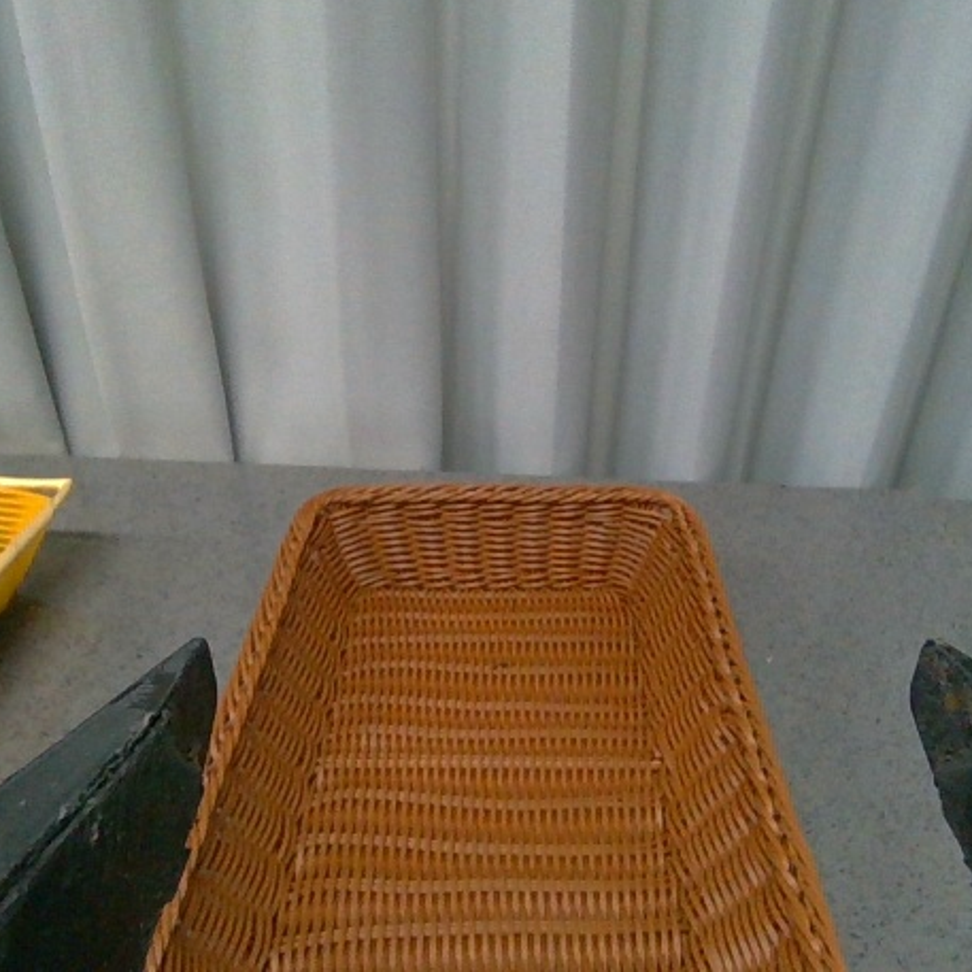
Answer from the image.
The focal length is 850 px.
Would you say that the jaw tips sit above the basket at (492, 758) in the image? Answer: Yes.
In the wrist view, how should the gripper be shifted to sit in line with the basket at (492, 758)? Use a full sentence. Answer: The alignment correction needed for the basket at (492, 758) in the gripper's own frame is 2 millimeters left and 265 millimeters down.
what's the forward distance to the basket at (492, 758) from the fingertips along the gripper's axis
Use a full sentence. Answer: Moving straight along its axis, the tool tip reaches the level of the basket at (492, 758) after 218 millimeters.
